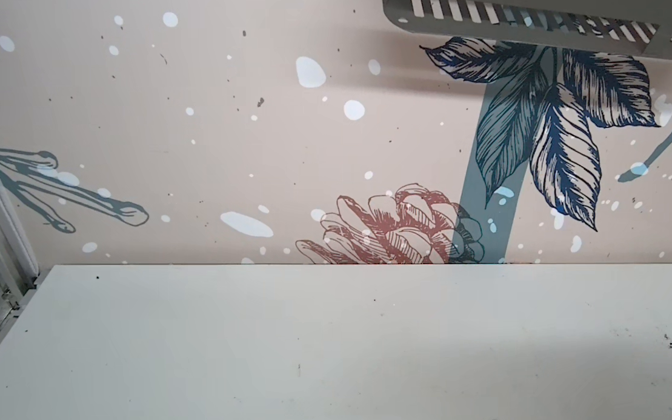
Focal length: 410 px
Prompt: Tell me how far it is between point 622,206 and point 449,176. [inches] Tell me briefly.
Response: About 10.9 inches, straight-line.

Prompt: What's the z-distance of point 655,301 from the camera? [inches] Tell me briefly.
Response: It's roughly 20.5 inches from the lens.

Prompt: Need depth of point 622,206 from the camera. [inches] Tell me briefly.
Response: Approximately 21.5 inches.

